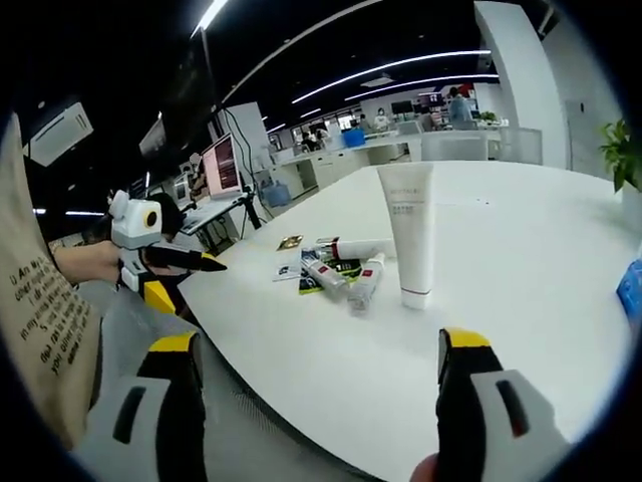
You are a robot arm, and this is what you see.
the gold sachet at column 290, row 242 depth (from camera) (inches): 22.1
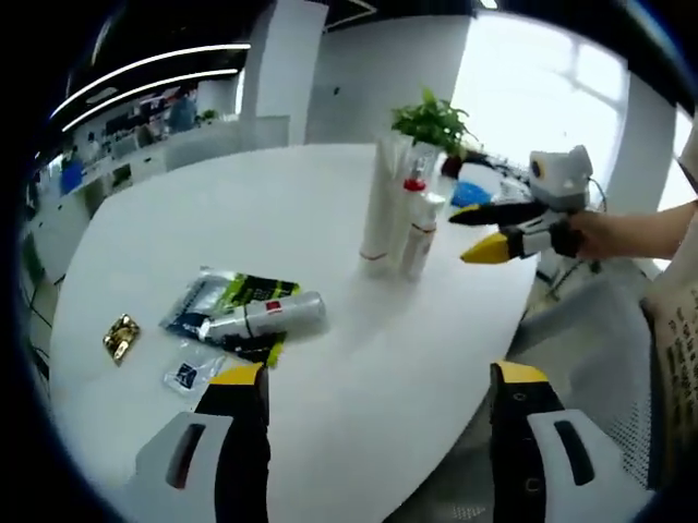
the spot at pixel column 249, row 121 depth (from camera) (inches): 51.1
